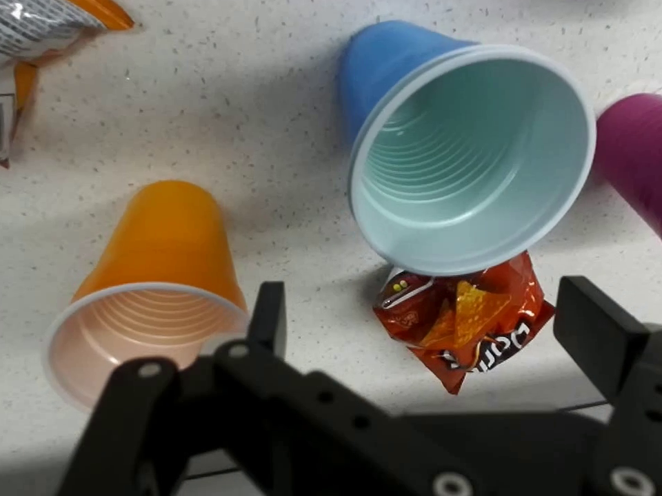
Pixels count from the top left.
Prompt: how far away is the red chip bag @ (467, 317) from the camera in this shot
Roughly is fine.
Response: ~13 inches

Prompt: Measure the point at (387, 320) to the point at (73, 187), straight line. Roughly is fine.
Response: ~8 inches

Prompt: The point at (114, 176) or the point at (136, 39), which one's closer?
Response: The point at (136, 39)

